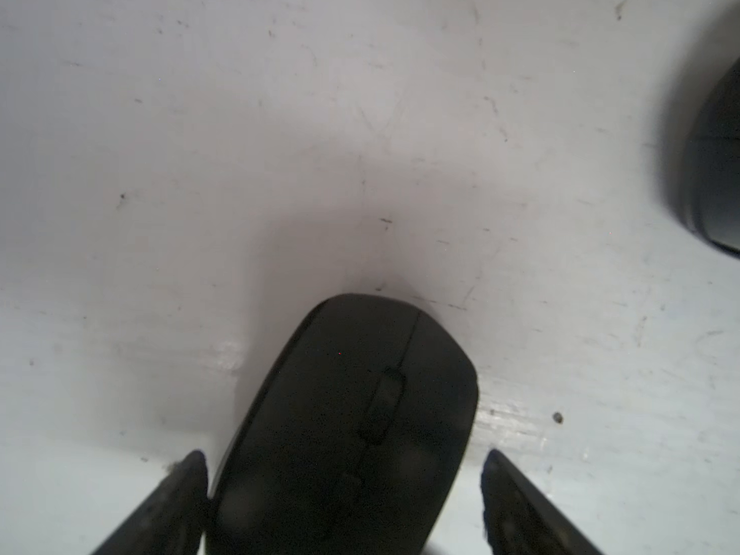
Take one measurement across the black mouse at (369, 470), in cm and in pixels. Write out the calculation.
Real span ≈ 5.4 cm
Opposite edges: (248, 413), (443, 506)
Apparent span = √((443 − 248)² + (506 − 413)²) = 216 px
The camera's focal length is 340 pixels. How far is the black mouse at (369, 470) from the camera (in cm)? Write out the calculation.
Distance = focal length × real span ÷ apparent span = 340 × 5.4 ÷ 216 = 8.5 cm
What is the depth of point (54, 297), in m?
0.10
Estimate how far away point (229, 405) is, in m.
0.11
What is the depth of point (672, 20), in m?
0.09
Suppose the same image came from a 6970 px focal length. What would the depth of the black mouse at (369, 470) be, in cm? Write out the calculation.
Distance = focal length × real span ÷ apparent span = 6970 × 5.4 ÷ 216 = 174.2 cm
